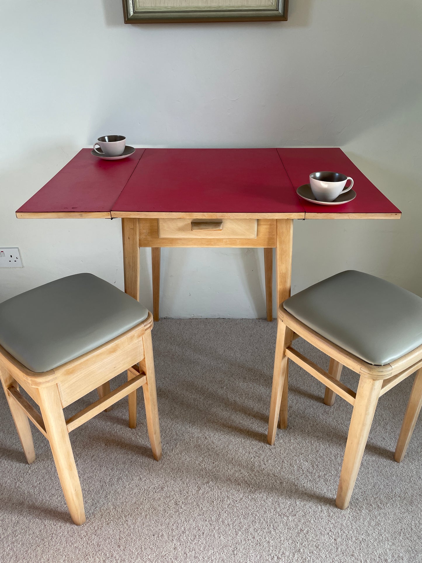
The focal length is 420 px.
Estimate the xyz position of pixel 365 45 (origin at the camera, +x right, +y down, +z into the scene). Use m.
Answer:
(0.56, -0.85, 1.50)

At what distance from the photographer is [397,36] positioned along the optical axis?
1485mm

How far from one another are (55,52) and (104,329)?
44.0 inches

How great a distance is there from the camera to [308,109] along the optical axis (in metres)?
1.61

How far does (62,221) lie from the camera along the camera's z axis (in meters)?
1.87

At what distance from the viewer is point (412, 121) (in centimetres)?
163

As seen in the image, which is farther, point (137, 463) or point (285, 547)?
point (137, 463)

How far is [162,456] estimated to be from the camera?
1.41m

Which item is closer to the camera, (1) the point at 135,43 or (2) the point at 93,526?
(2) the point at 93,526

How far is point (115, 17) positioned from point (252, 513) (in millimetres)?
1713

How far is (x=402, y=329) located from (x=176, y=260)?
3.68ft

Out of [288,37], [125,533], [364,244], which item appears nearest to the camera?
[125,533]

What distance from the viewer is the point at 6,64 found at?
1.55 meters

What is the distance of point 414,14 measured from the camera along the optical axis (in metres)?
1.45

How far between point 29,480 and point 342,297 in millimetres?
1142

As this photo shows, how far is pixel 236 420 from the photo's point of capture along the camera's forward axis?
5.07 ft

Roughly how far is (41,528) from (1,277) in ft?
4.01

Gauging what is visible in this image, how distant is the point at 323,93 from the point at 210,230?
2.63 feet

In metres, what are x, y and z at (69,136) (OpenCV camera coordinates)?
(-0.57, -0.58, 1.67)

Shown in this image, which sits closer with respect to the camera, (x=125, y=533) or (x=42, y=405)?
(x=42, y=405)

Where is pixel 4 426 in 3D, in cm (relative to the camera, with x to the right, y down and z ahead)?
(-76, 54, 154)

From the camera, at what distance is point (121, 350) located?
112 centimetres

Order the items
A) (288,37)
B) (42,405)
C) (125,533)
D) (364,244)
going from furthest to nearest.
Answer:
(364,244) > (288,37) > (125,533) > (42,405)
